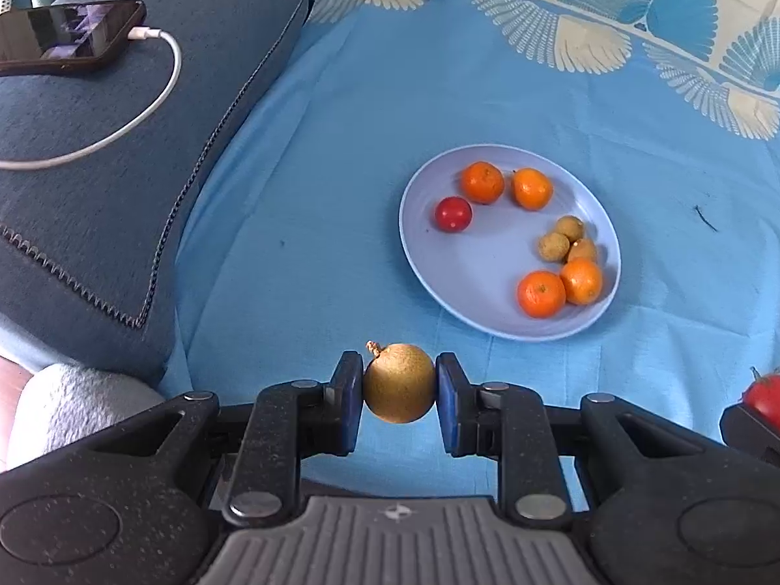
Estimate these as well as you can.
- which way does the small red tomato at (453, 214) need to move to get to the blue cloth at (707, 305)? left or right?
- Right.
- To put the round tan longan where the phone is, should it go right or left in the photo?
- Left.
- I'm trying to figure out the layout here. Is the pale blue plate at (415, 227) on the left or the right of the phone in the photo?
- Right.
- Does the small red tomato at (453, 214) need to move down or up in the image so that it reaches the phone?
- Up.
- If a person carried the round tan longan to the small red tomato at (453, 214), would they be moving it farther from the camera or closer to the camera?
- Farther.
- With the phone as the destination, does the small red tomato at (453, 214) travel closer to the camera or farther from the camera?
- Closer.
